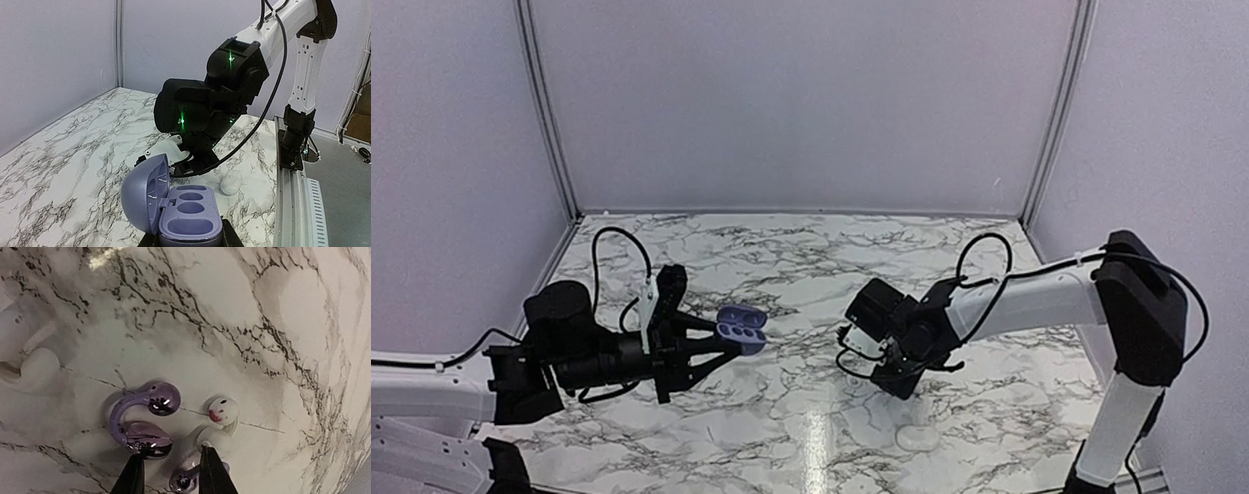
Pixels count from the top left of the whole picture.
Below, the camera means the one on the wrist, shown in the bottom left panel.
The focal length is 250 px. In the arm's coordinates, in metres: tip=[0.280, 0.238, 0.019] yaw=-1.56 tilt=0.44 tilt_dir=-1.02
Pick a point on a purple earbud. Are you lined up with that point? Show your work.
Purple earbud: pixel (184, 479)
Where the gripper would land: (163, 464)
Offset right in the picture ~ 0.011 m
Offset up in the picture ~ -0.015 m
Picture right, in the arm's axes = (cos(yaw), sin(yaw)) = (cos(-1.56), sin(-1.56)) = (0.011, -1.000)
Picture up, in the arm's axes = (-sin(yaw), cos(yaw)) = (1.000, 0.011)
Move = offset right * picture right + offset up * picture up = 0.011 * (0.011, -1.000) + (-0.015) * (1.000, 0.011) = (-0.015, -0.011) m
New position = tip + move = (0.280, 0.238) + (-0.015, -0.011) = (0.265, 0.227) m
Length of the move = sqrt((-0.015)**2 + (-0.011)**2) = 0.019 m
Lined up (within 0.02 m)? 0.019 < 0.02, so yes
